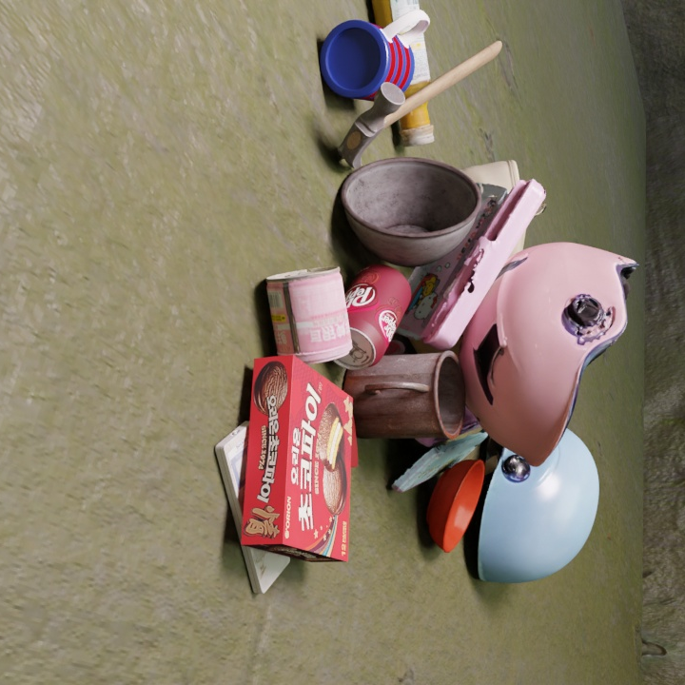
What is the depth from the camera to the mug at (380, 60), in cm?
89.2
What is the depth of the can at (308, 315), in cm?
76.4
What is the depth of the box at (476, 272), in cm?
94.9
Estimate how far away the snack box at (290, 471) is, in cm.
75.1
